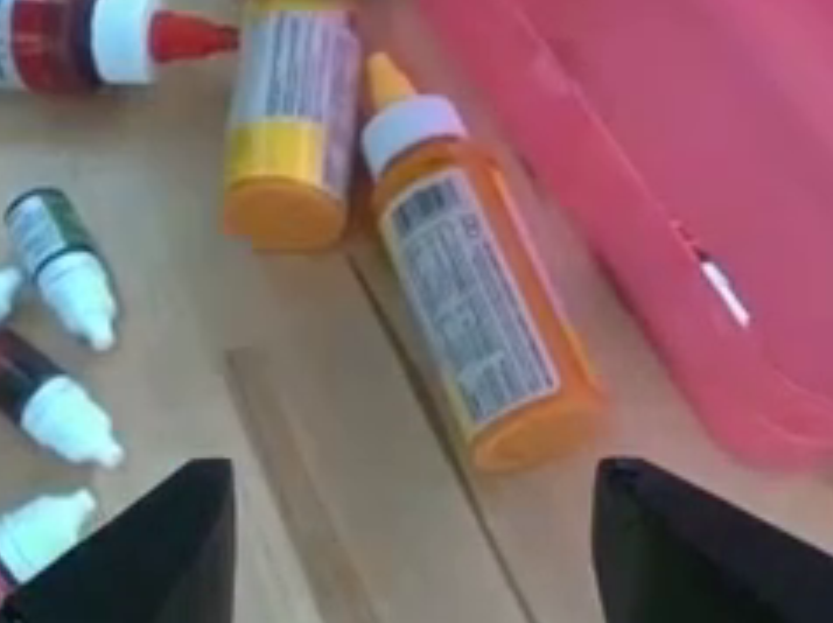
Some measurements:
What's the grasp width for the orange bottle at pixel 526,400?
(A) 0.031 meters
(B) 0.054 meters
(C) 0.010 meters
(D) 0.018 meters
(A) 0.031 meters
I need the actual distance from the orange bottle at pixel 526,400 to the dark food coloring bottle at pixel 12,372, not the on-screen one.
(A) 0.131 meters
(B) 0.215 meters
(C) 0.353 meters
(A) 0.131 meters
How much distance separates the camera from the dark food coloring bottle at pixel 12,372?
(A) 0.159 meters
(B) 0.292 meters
(B) 0.292 meters
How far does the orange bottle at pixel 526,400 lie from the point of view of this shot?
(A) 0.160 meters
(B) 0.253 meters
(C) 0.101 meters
(B) 0.253 meters
